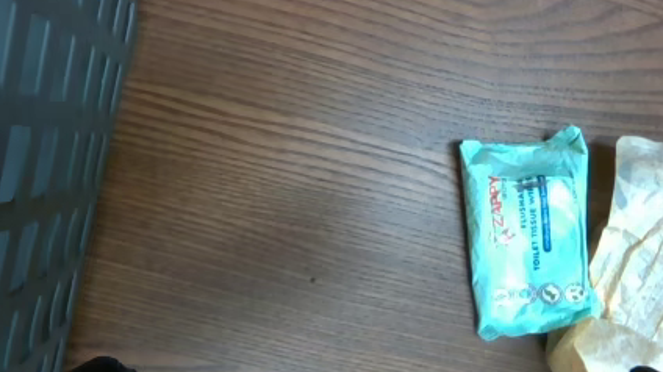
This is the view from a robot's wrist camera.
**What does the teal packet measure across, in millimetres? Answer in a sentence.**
To grasp the teal packet, the gripper must open about 69 mm.

